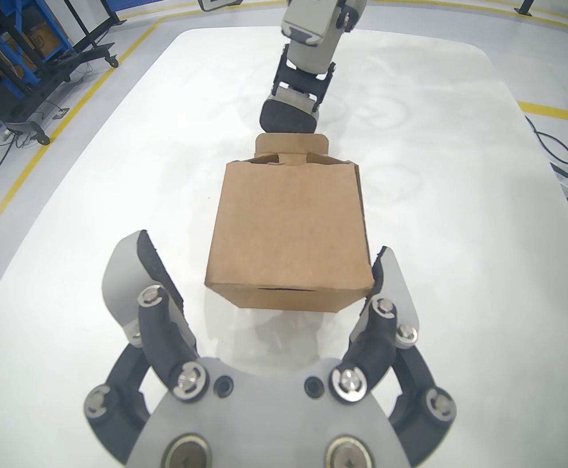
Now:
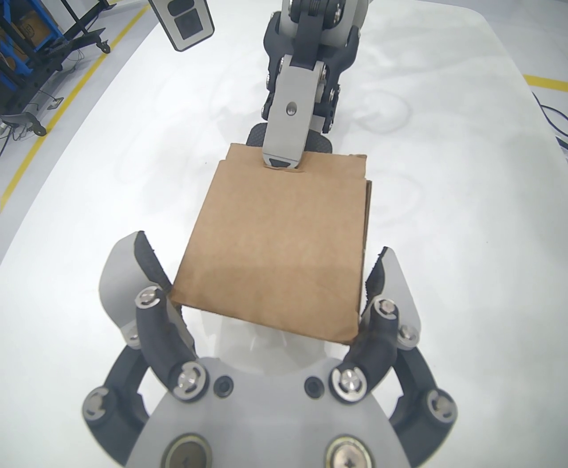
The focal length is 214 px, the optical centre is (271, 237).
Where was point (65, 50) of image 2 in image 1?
[74, 62]
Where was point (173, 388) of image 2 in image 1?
on the gripper
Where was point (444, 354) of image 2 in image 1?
hidden
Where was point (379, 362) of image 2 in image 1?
on the gripper
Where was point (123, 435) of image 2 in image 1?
on the gripper
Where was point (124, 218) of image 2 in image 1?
hidden
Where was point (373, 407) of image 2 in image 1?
on the gripper
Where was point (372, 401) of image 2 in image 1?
on the gripper
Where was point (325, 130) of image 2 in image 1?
hidden
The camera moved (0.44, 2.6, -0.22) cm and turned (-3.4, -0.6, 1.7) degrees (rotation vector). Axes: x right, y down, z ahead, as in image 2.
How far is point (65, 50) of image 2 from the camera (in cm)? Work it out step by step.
Match in image 1: (74, 62)
Lens distortion: too large to triangulate
Estimated depth ≈ 153.2 cm
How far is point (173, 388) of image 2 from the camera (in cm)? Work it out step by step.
Match in image 1: it moves with the camera, so can't triangulate
Estimated depth ≈ 5.5 cm
